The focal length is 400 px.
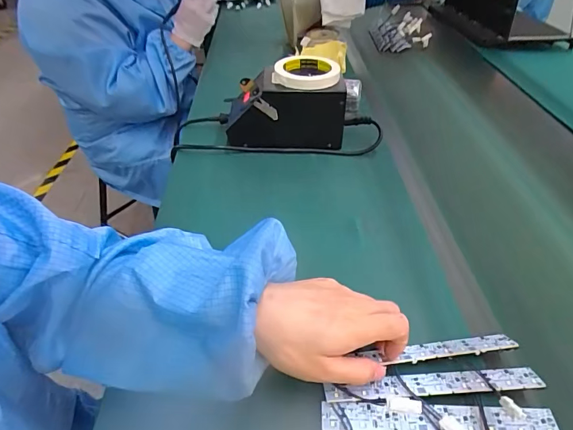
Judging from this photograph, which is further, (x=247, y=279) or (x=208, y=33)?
(x=208, y=33)

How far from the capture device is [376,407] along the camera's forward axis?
1.064ft

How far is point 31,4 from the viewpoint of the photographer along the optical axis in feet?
2.969

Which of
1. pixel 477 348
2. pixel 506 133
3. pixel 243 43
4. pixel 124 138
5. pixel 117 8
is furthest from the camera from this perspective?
pixel 243 43

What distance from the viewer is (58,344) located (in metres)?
0.359

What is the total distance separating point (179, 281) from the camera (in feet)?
1.121

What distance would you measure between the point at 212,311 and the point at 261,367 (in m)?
0.066

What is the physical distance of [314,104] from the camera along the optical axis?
60.6 cm

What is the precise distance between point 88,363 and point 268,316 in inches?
6.57

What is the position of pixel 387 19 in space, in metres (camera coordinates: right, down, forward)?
(0.294, -0.564, 1.135)

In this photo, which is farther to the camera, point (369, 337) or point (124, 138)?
point (124, 138)

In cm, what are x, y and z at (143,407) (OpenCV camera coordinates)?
(-12.3, 16.7, 35.1)

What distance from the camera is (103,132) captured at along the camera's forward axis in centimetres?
105.5

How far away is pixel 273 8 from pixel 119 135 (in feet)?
2.426

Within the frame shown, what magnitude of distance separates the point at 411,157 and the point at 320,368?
1.581 ft

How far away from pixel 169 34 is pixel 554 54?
41.72 inches

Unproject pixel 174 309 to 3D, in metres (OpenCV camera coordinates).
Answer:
(-0.088, 0.075, 0.320)

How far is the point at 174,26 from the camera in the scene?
100.2cm

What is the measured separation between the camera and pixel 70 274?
340 millimetres

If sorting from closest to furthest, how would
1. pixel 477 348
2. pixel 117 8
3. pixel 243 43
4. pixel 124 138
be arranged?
pixel 477 348
pixel 117 8
pixel 124 138
pixel 243 43

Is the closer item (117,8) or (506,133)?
(506,133)

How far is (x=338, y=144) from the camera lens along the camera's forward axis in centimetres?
64.8

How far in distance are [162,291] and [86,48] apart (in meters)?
0.754
